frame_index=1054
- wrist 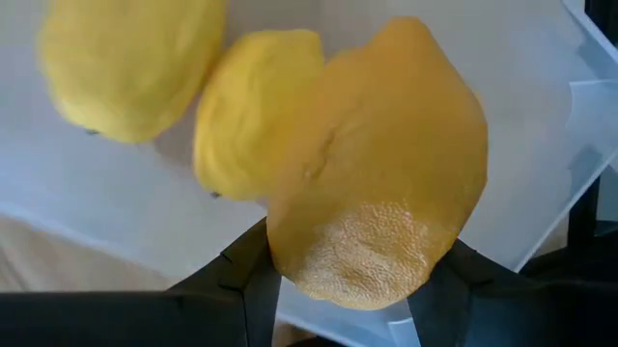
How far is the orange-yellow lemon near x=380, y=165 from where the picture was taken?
67 millimetres, roughly.

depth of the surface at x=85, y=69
The depth is 95 millimetres.

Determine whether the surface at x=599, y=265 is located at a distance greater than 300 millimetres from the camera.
No.

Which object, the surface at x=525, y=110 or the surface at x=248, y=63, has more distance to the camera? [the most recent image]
The surface at x=525, y=110 is further away.

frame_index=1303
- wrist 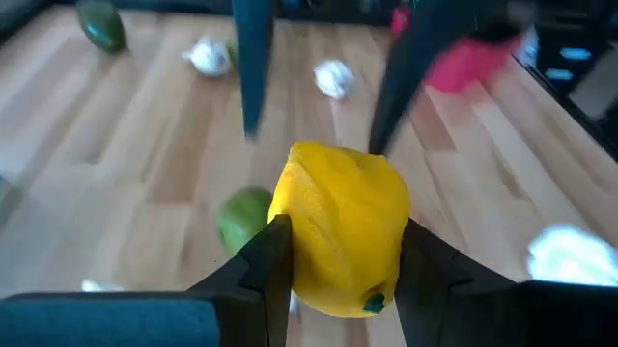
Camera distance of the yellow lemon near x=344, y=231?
Close to 89 millimetres.

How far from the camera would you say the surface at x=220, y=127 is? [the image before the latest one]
Roughly 97 millimetres from the viewpoint.

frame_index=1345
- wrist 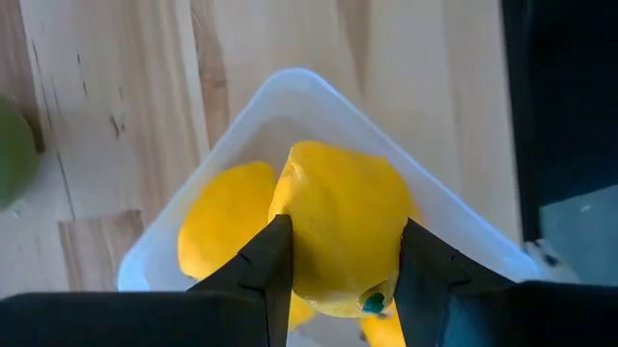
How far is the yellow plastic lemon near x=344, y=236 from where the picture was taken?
The camera is 88 millimetres from the yellow plastic lemon near x=344, y=236.

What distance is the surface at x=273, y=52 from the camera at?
It's about 199 millimetres away.

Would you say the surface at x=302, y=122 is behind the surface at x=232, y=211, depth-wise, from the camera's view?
Yes.

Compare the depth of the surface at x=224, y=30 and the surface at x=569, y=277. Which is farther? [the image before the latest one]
The surface at x=224, y=30 is more distant.

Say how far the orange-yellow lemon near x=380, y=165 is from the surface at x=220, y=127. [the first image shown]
approx 54 millimetres

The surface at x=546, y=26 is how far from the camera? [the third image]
243 millimetres.

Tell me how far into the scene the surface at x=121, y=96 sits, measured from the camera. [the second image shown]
The surface at x=121, y=96 sits about 347 millimetres away.

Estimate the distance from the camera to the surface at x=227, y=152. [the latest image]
Depth: 194 millimetres.

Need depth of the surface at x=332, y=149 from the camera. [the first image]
Estimated at 70 millimetres.

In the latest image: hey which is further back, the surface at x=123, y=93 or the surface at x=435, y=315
The farther one is the surface at x=123, y=93.

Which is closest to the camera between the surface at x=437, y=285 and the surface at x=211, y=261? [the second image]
The surface at x=437, y=285 is closer.

